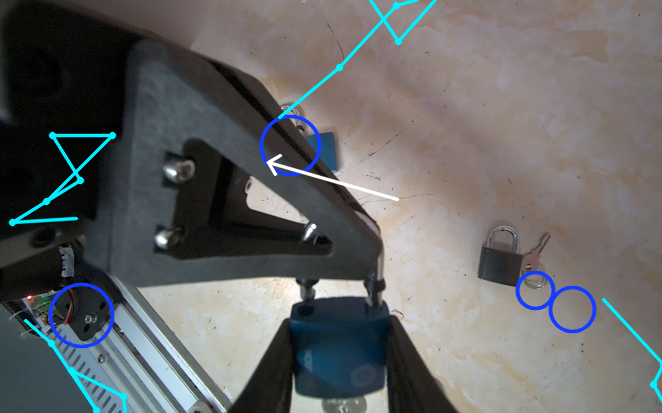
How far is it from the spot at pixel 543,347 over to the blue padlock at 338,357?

241 mm

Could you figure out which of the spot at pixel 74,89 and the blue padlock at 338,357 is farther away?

the blue padlock at 338,357

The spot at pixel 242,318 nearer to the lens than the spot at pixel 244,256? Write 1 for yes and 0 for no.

0

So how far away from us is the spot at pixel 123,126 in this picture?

56 mm

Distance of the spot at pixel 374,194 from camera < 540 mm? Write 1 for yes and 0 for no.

1

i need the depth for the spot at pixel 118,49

49 mm

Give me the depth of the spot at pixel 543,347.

213 mm

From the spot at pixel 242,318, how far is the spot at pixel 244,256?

234 mm

